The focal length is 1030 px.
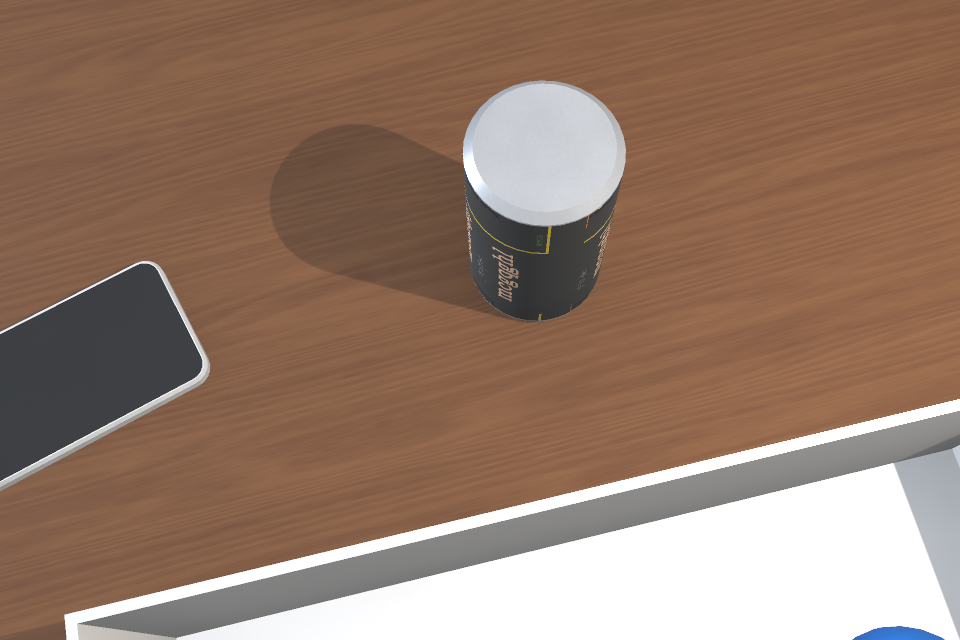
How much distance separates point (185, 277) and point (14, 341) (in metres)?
0.09

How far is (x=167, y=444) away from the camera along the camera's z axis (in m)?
0.50

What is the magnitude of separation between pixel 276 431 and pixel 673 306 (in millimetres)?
206

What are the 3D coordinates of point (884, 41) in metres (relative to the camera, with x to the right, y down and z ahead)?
(0.223, -0.153, 0.570)

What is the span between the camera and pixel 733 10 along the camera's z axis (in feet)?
1.90

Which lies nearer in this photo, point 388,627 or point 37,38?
point 388,627

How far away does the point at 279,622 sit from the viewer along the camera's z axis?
470mm

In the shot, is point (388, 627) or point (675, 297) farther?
point (675, 297)

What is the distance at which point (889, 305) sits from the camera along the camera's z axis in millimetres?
519

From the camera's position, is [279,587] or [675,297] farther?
[675,297]

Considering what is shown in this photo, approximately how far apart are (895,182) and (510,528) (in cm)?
29.6

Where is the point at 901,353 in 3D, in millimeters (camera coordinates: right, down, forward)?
(208, 17, 511)

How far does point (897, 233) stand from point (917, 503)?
0.457ft

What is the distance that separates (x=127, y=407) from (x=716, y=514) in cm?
28.5

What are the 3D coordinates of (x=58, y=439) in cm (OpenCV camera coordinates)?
(-20.2, 5.7, 49.5)

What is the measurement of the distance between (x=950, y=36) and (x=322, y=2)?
34.9cm

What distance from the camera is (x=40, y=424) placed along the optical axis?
1.633 ft

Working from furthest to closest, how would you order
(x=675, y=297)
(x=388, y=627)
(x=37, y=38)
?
1. (x=37, y=38)
2. (x=675, y=297)
3. (x=388, y=627)

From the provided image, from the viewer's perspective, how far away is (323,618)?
47.1 cm

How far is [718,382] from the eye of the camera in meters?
0.51

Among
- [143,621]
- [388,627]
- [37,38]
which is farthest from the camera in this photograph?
[37,38]

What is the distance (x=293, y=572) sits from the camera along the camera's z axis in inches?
14.40

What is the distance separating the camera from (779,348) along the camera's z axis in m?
0.51
